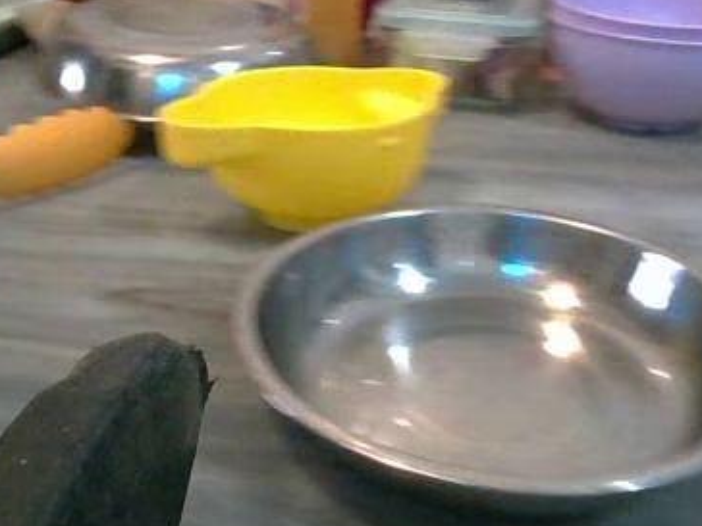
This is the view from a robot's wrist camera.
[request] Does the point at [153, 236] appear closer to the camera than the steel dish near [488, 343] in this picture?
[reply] Nope.
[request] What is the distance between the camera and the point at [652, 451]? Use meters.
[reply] 0.231 metres.
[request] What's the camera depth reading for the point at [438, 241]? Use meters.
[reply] 0.312 metres.
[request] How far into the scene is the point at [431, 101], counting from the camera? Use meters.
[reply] 0.347 metres.
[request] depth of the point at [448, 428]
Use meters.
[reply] 0.247 metres.
